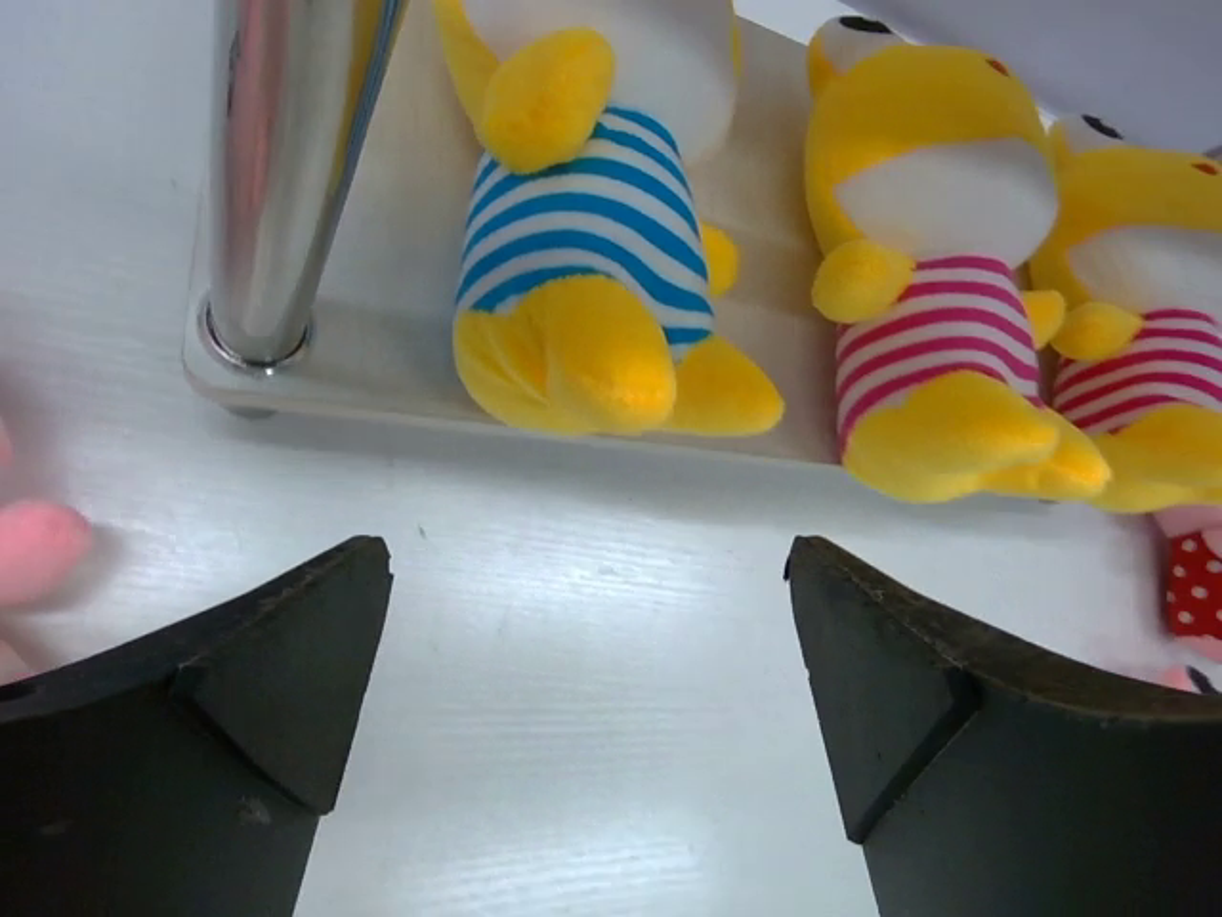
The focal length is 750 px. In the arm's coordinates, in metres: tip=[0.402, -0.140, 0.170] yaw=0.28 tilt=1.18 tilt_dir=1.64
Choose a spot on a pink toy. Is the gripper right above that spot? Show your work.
Pink toy: at (44, 535)
Spot straight below the gripper: (413, 600)
Offset right in the picture ≈ -0.108 m
Offset up in the picture ≈ 0.010 m
Picture right, in the arm's axes = (cos(yaw), sin(yaw)) = (cos(0.28), sin(0.28)) = (0.961, 0.276)
Picture up, in the arm's axes = (-sin(yaw), cos(yaw)) = (-0.276, 0.961)
Move = offset right × picture right + offset up × picture up = -0.108 × (0.961, 0.276) + 0.010 × (-0.276, 0.961) = (-0.107, -0.020) m
New position = tip + move = (0.402, -0.140) + (-0.107, -0.020) = (0.295, -0.160) m
Distance to move = √((-0.107)² + (-0.020)²) = 0.109 m
Lined up (within 0.02 m)? 0.109 ≥ 0.02, so no
